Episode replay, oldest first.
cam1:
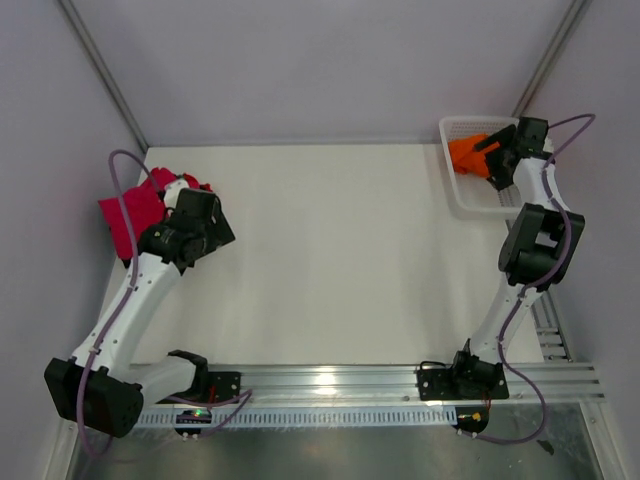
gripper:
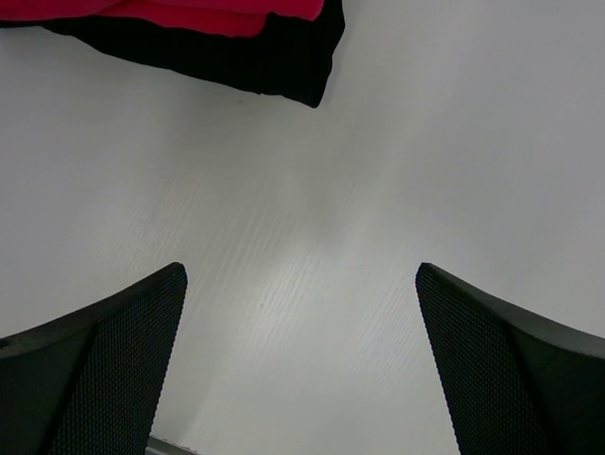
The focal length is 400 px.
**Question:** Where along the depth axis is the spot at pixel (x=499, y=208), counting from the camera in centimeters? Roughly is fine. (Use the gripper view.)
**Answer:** 33

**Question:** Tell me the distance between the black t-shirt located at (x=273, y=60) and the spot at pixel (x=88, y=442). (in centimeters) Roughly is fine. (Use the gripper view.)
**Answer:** 24

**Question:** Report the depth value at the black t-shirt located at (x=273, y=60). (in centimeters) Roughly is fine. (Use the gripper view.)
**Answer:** 26

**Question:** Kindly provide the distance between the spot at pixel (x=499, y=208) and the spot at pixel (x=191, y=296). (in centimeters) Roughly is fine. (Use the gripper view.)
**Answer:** 27

